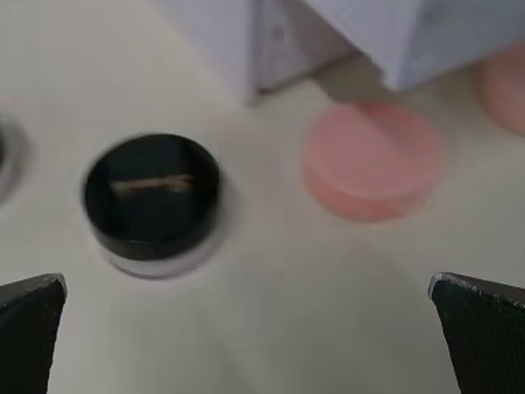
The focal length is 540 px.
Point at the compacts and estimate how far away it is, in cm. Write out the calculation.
Pixel: (153, 194)
Endpoints: (84, 197), (219, 197)
Apparent span = 219 − 84 = 135 px
Real span ≈ 5.1 cm
Distance = focal length × real span / apparent span = 540 × 5.1 / 135 = 20.4 cm
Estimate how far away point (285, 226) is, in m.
0.219
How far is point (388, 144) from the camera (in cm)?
21.9
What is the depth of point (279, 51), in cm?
24.2
